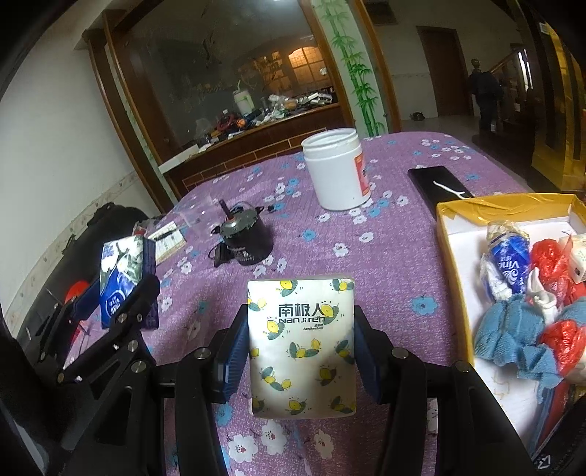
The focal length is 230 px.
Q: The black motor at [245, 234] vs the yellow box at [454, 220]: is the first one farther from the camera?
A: yes
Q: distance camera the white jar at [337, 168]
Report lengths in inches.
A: ~11.1 in
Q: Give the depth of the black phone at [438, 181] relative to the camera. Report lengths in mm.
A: ~291 mm
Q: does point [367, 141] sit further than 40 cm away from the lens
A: yes
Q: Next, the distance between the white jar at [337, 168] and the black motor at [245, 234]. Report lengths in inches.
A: ~5.8 in
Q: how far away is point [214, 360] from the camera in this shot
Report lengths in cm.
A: ~7.3 cm
